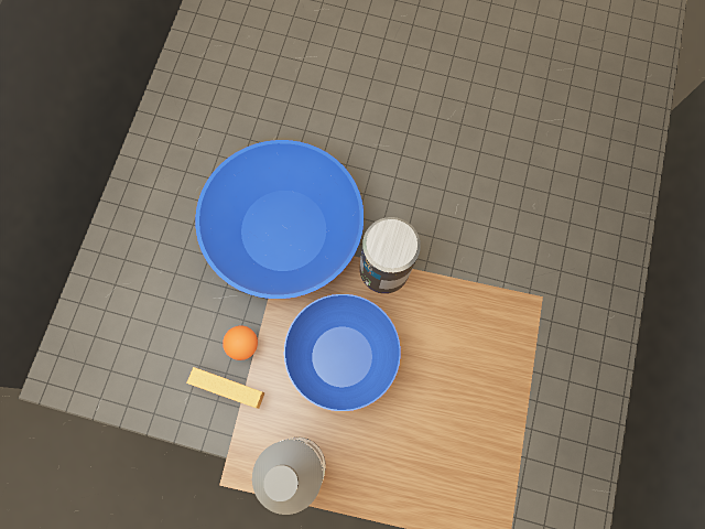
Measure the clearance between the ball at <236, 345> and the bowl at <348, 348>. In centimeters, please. 4.5 centimeters.
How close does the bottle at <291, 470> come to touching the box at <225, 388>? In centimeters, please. 5.0 centimeters.
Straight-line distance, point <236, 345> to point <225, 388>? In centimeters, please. 5.4 centimeters.
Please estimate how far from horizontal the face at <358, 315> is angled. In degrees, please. 56 degrees.
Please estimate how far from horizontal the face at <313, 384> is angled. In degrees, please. 53 degrees.
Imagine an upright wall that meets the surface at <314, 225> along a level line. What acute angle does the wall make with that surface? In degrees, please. 90 degrees.
